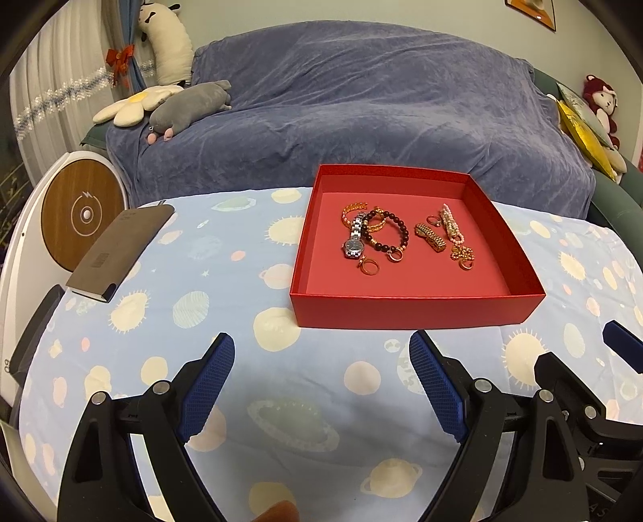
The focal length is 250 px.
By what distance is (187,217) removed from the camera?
0.365 m

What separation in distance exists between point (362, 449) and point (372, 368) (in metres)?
0.068

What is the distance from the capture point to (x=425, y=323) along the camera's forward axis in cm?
20.3

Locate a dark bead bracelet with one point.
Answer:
(388, 237)

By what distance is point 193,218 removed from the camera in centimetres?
36.0

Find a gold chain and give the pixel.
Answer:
[462, 255]

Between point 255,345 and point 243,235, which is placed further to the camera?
point 243,235

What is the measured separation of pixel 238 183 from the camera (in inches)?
32.03

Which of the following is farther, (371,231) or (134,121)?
(134,121)

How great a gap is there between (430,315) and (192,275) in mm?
264

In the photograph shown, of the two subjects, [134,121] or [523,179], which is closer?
[523,179]

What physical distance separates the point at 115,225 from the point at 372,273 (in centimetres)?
46.6

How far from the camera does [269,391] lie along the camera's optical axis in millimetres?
182

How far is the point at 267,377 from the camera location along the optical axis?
19.1 centimetres

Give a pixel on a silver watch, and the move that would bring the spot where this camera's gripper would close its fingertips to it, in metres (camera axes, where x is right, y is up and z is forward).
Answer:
(354, 240), offset (0.037, 0.069, 0.159)

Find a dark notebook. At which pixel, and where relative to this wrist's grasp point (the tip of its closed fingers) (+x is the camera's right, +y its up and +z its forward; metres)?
(120,249), offset (-0.319, 0.067, 0.167)

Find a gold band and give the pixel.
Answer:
(431, 237)

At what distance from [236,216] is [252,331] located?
0.199 metres

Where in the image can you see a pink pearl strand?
[452,225]

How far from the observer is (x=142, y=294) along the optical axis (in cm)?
25.6

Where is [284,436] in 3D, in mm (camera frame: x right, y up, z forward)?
(-29, -125, 156)

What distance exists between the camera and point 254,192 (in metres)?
0.398

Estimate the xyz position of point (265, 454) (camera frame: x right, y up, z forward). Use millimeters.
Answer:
(-43, -138, 145)
